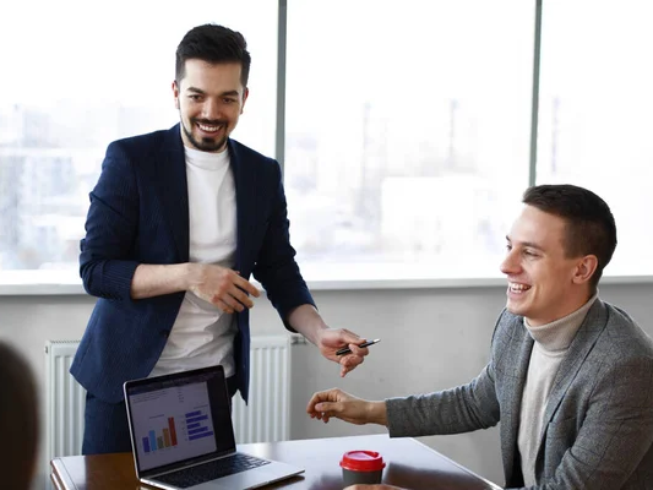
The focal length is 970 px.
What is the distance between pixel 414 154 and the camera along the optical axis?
4084 millimetres

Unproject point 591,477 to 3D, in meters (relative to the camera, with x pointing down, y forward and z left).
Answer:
(0.48, 2.01, -0.55)

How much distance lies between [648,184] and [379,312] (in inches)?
58.9

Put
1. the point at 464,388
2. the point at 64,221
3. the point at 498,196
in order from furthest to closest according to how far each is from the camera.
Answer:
the point at 498,196 > the point at 64,221 > the point at 464,388

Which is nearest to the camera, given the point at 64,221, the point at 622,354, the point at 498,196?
the point at 622,354

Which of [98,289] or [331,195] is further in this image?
[331,195]

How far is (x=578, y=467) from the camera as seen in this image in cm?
202

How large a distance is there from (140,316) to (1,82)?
148 cm

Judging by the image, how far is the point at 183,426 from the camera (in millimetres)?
2121

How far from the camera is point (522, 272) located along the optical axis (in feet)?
7.54

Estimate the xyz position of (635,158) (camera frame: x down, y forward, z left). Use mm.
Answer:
(-398, 4461, -1424)

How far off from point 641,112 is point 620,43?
33 centimetres

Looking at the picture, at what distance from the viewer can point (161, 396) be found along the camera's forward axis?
2.09m

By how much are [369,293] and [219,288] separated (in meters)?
1.73

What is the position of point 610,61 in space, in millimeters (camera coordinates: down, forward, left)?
(-830, 4382, -1288)

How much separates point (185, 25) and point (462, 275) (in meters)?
1.53

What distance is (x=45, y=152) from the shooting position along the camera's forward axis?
3557mm

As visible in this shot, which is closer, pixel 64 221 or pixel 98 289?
pixel 98 289

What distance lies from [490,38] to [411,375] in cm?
148

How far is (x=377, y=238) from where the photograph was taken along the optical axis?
4.07 m

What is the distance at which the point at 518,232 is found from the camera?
2.31 metres

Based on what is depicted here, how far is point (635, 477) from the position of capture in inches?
82.7

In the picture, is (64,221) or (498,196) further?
(498,196)
